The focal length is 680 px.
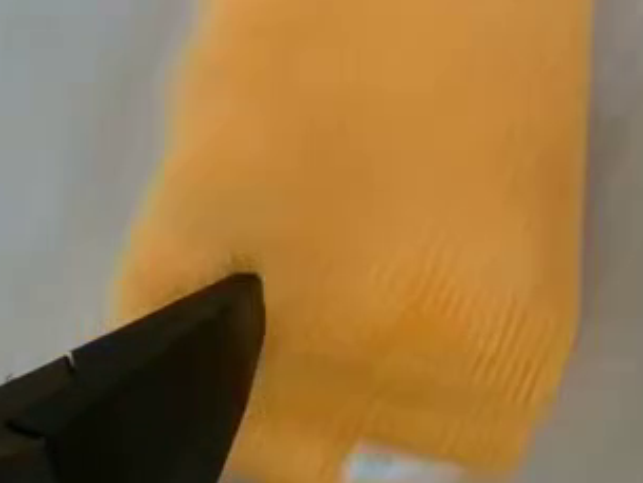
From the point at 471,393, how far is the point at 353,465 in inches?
1.03

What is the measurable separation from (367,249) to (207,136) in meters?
0.04

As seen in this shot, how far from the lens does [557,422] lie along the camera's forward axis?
13.2cm

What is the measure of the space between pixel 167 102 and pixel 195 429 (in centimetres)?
7.5

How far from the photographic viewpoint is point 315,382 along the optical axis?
12.9 cm

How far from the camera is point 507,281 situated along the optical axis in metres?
0.12

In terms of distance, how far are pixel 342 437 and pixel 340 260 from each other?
0.110 feet

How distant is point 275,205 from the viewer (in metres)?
0.13

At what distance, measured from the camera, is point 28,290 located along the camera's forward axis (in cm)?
15.7

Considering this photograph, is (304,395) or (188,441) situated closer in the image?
(188,441)

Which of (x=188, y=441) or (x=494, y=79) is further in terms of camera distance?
(x=494, y=79)

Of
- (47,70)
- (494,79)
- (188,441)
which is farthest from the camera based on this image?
(47,70)

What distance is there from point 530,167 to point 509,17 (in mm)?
28

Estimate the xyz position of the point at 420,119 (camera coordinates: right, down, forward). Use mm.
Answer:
(18, -22, 123)

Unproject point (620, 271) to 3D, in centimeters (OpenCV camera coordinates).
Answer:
(5.8, 0.6, 12.5)

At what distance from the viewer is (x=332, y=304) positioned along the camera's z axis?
12.5 centimetres

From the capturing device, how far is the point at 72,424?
0.224ft

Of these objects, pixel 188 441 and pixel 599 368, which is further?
pixel 599 368

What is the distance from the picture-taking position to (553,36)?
0.12 metres

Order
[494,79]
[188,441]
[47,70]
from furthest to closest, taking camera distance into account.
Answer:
[47,70], [494,79], [188,441]

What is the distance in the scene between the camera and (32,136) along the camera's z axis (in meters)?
0.15

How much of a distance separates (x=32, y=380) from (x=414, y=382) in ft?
0.22

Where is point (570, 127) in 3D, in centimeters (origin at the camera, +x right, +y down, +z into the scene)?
(4.7, -2.1, 12.1)
